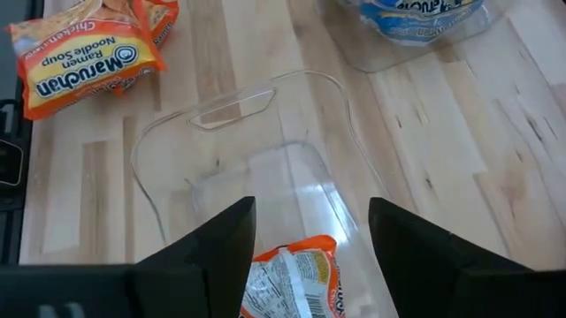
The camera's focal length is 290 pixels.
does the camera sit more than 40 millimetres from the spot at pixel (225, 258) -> Yes
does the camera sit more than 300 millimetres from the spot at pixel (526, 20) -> Yes
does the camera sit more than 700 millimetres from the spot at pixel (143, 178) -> No
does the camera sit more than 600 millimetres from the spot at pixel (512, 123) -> No
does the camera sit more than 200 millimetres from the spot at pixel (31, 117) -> Yes
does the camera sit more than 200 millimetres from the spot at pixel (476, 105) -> Yes
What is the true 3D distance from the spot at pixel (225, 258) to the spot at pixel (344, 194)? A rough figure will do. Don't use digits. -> Two hundred forty-six millimetres
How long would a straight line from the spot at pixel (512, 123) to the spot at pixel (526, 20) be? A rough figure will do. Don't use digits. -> One hundred eighty-four millimetres
